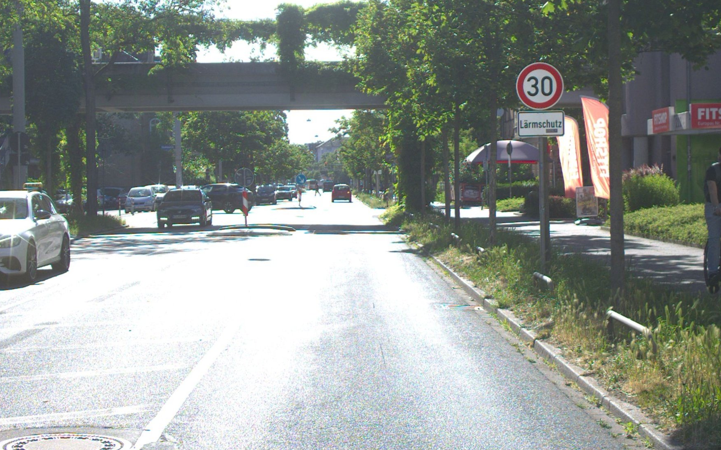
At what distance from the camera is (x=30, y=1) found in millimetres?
32010

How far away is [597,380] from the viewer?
37.0 ft

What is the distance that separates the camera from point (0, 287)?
21.7 meters

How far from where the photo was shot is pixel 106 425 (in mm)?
8988

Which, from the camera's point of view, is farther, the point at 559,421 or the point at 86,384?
the point at 86,384

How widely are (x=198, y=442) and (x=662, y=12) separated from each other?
701cm

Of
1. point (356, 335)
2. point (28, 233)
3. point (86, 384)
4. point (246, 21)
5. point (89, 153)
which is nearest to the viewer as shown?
point (86, 384)

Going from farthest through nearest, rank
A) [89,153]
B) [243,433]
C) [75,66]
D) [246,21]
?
[89,153] → [246,21] → [75,66] → [243,433]

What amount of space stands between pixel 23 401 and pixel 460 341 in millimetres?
5754

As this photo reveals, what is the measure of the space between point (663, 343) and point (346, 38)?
4872cm

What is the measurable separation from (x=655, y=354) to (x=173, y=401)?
11.3 ft

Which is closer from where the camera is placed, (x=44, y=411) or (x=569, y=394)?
(x=44, y=411)

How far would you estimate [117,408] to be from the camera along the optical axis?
9701 millimetres

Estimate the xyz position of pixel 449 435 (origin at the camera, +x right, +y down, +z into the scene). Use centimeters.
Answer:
(57, 134, 901)

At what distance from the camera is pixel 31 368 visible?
38.9ft

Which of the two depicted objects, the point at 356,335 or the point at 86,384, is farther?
the point at 356,335

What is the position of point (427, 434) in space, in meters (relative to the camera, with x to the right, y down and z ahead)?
(0.43, 1.35, 9.14)

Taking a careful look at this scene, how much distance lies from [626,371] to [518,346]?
9.90ft

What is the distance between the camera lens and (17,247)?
22.2 meters

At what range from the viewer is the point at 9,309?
17.4 metres

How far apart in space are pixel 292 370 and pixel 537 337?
351cm

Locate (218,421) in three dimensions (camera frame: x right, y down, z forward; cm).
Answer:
(-93, 129, 923)

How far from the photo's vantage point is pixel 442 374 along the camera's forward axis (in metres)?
12.0
